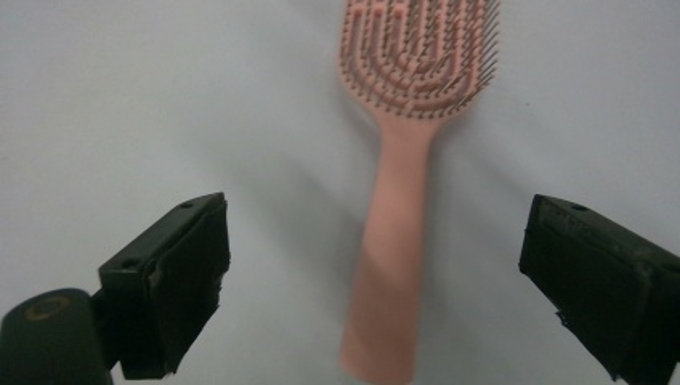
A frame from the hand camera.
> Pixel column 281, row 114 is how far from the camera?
16.7 centimetres.
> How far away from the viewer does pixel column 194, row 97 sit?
16.7 centimetres.
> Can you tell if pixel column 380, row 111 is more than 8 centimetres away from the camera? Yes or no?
Yes.
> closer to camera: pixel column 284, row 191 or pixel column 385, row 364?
Pixel column 385, row 364.
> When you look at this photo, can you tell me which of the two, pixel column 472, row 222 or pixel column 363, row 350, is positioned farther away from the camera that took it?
Pixel column 472, row 222.
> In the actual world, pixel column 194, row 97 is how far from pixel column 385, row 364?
14.5 centimetres.
